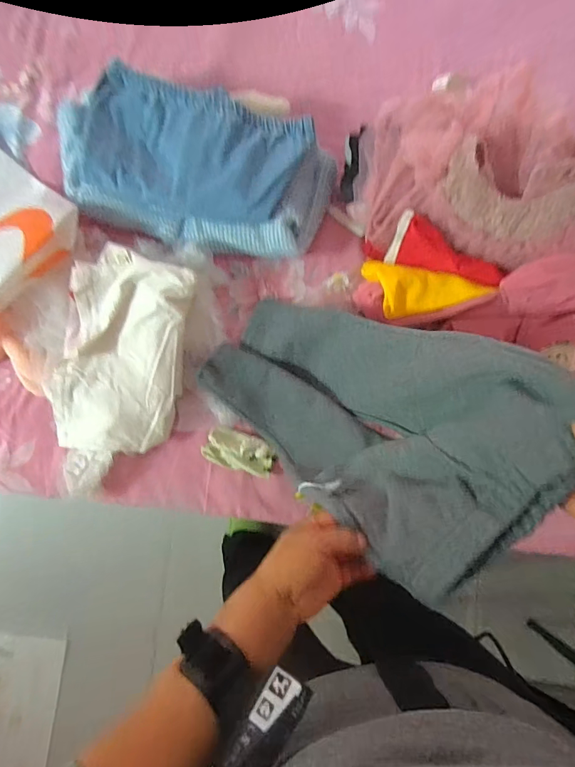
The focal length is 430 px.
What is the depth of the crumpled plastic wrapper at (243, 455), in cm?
68.3
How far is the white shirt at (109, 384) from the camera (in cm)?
64.9
